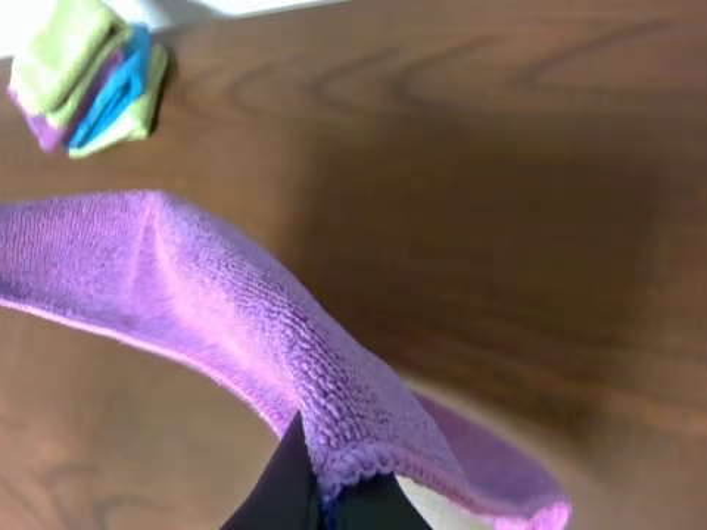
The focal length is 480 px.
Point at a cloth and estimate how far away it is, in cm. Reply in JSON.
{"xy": [124, 87], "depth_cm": 56.3}
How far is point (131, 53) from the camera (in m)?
0.564
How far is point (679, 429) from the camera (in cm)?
28.1
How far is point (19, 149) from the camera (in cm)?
73.9
